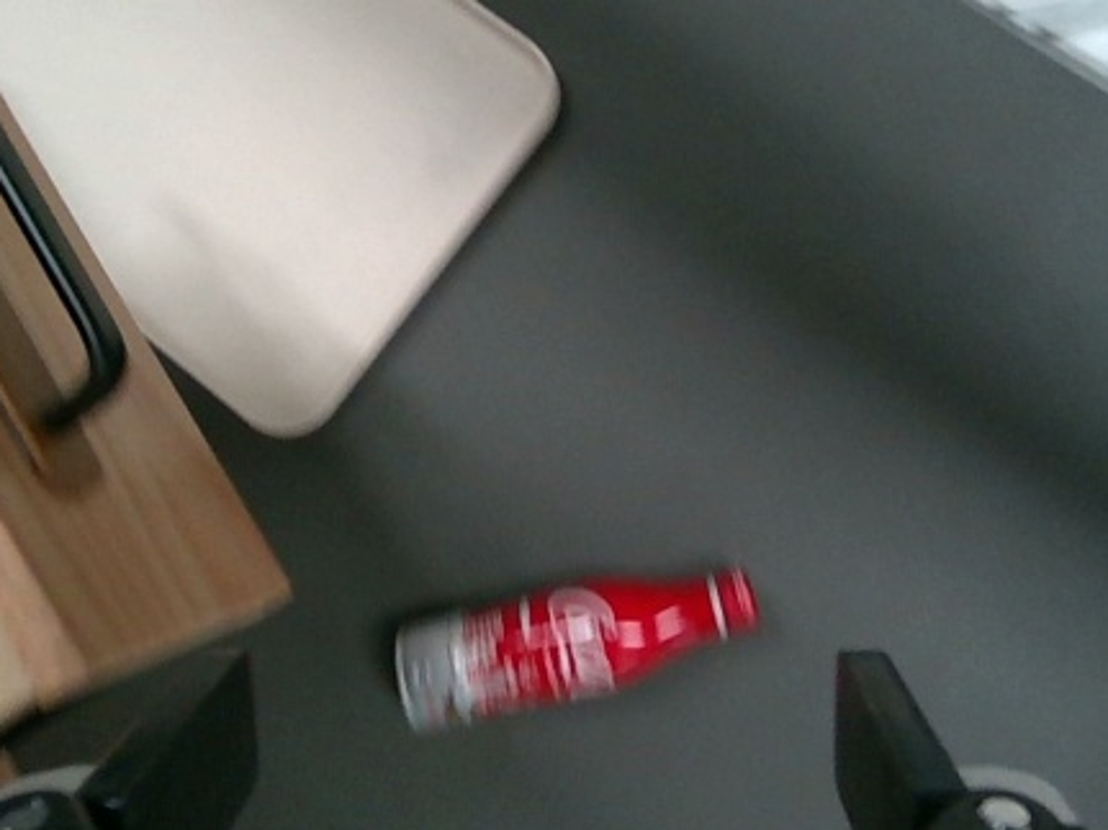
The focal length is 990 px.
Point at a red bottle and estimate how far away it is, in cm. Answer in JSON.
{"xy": [571, 641], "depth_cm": 50.3}
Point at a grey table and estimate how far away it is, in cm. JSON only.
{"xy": [921, 384], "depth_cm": 53.4}
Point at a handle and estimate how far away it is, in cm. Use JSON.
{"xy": [24, 196], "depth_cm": 28.4}
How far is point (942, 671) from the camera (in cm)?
52.7
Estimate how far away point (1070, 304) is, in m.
0.529
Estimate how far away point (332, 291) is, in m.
0.567
